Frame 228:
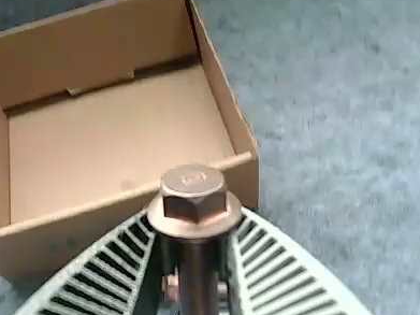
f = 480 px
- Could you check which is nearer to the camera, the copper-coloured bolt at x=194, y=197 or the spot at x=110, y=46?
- The copper-coloured bolt at x=194, y=197.
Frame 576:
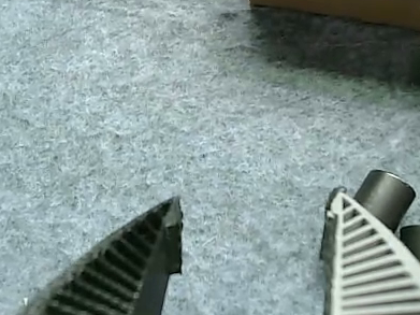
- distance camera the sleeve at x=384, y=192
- 167 millimetres.
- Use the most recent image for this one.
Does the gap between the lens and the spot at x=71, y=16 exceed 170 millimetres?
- Yes.
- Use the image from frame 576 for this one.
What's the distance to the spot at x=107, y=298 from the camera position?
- 94 millimetres.
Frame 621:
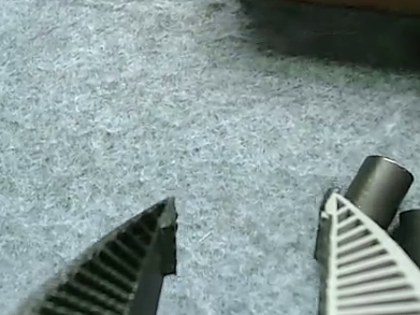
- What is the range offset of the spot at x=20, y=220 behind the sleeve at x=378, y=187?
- 32 millimetres.
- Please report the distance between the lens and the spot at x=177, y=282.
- 179 millimetres.
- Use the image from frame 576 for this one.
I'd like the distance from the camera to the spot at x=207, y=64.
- 210 millimetres.
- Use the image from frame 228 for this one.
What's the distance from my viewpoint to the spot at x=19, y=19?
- 411 millimetres.
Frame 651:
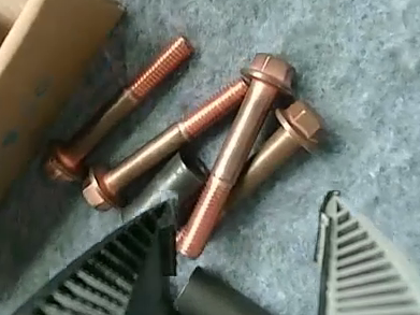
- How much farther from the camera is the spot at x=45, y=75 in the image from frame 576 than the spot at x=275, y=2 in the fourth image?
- 46 millimetres.
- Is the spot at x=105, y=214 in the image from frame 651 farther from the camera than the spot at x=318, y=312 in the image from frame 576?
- Yes.
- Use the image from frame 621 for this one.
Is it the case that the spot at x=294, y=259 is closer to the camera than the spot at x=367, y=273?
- No.
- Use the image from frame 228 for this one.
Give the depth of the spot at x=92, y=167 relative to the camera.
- 316 millimetres.
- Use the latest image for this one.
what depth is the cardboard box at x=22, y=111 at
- 172 millimetres.
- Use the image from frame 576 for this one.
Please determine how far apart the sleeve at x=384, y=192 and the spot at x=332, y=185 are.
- 23 millimetres.
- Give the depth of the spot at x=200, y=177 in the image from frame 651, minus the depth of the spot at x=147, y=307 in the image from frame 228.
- 67 millimetres.
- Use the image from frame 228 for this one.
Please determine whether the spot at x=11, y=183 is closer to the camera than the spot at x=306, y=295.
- No.
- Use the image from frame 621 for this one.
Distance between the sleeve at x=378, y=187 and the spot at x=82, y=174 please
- 114 millimetres.
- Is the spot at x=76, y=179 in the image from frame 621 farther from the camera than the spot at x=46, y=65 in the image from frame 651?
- Yes.
